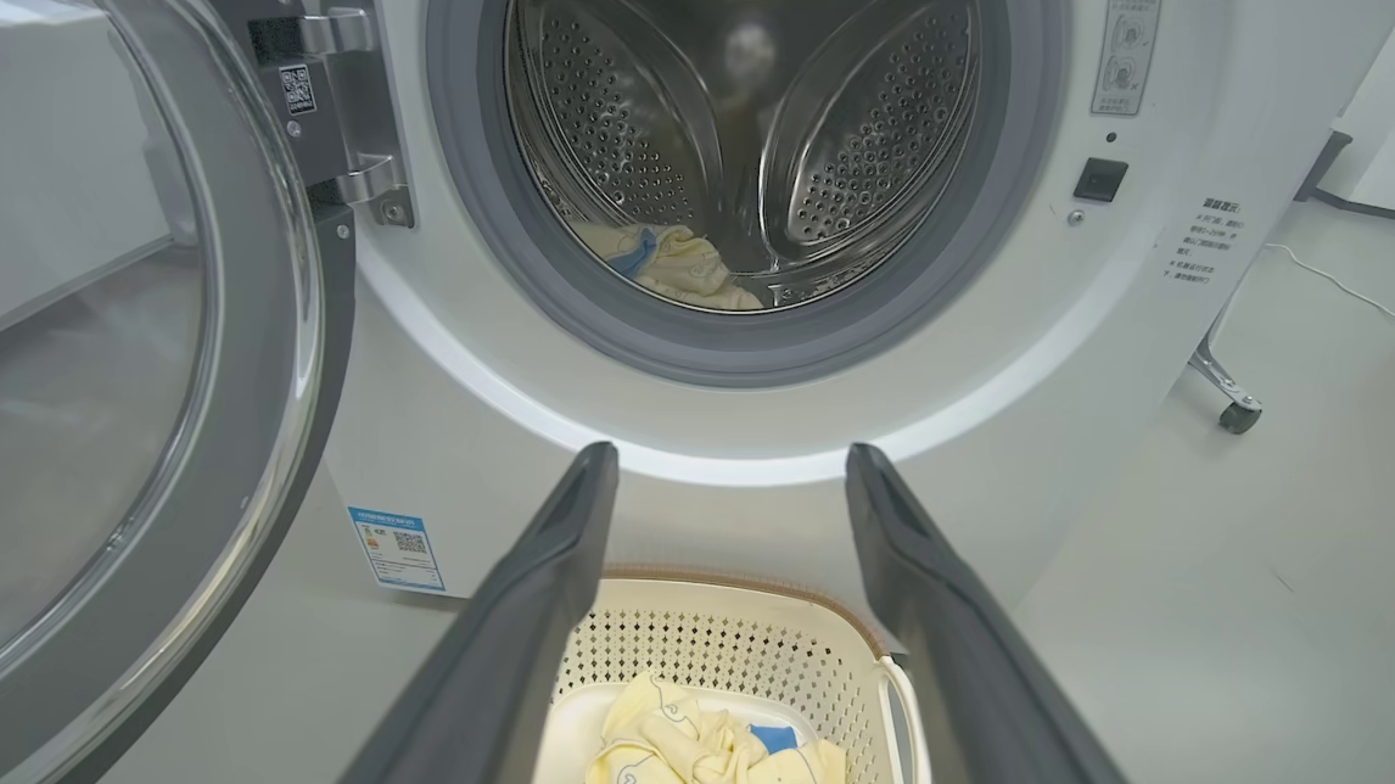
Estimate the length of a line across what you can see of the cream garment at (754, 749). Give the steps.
True span ≈ 18.9 cm
Edge pixels: (603, 749), (839, 749)
Apparent span = 839 - 603 = 236 px
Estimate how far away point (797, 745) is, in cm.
50.6
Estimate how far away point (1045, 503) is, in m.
0.447
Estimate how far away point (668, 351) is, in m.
0.416
